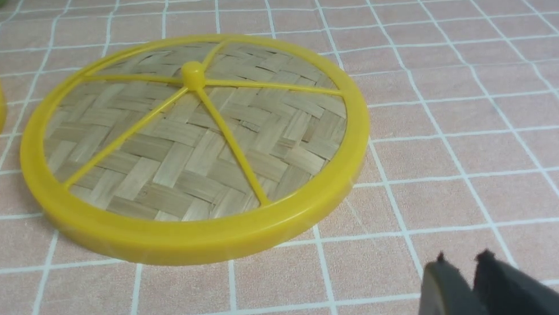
> Depth of pixel x=82, y=37 from the viewer?
Roughly 45.5 cm
> how far away is pixel x=480, y=282 from the camera in this shot
Roughly 10.1 cm
> Which is further off, pixel x=337, y=11 or pixel x=546, y=167?
Pixel x=337, y=11
> I'd like to know the distance between pixel x=337, y=11 and pixel x=546, y=167.
Roughly 24.1 cm
> At what distance from the camera does pixel x=377, y=102 appear?
Roughly 37.3 cm
> In the actual world, pixel x=82, y=37 is how far from pixel x=128, y=189?
Roughly 23.3 cm
